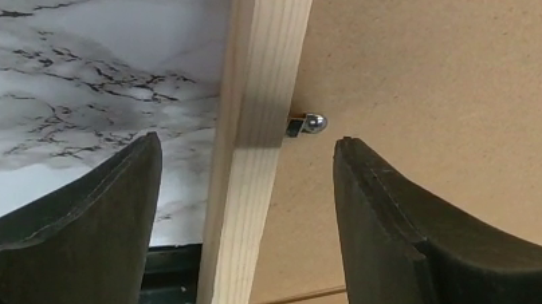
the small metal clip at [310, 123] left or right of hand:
Right
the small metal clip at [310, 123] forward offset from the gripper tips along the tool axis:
1.8 cm
